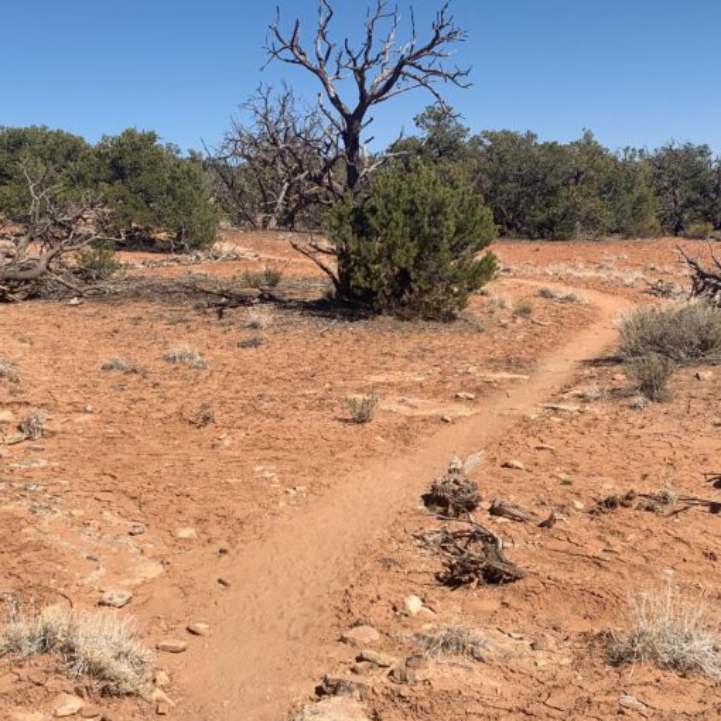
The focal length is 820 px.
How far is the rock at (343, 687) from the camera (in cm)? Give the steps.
Opposite edges: (316, 686), (372, 686)
Physical size ~ 29.5 cm
Size in the image = 372 - 316 = 56 px
Distance = focal length * physical size / size in the image = 820 * 29.5 / 56 = 432.0 cm
